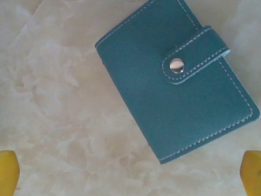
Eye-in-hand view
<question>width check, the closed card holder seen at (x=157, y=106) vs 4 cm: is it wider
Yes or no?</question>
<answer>yes</answer>
